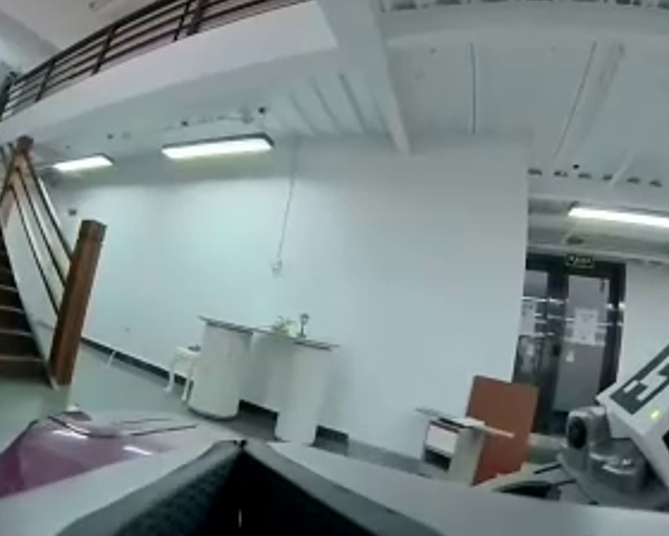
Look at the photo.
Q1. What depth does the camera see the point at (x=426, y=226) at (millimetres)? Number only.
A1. 2863

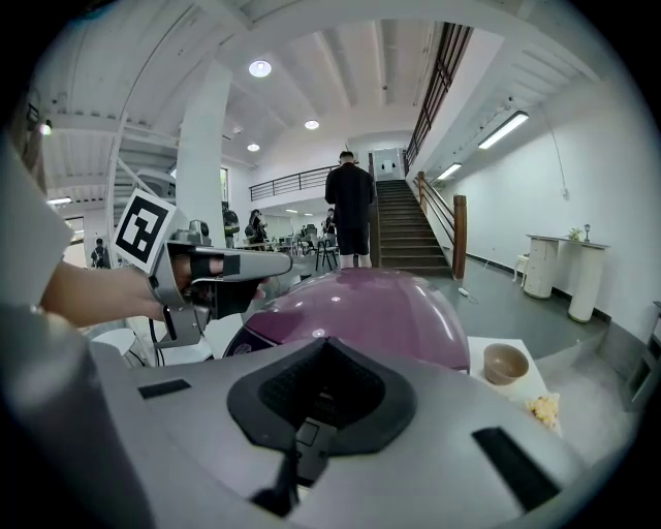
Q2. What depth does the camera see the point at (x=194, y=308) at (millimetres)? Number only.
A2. 132

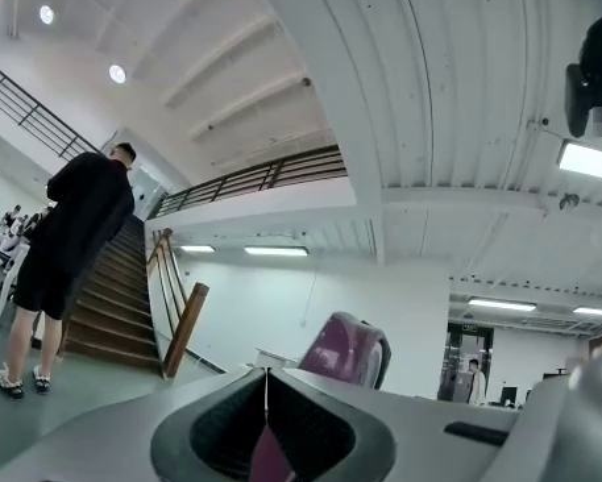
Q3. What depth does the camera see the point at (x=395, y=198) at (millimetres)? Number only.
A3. 1940

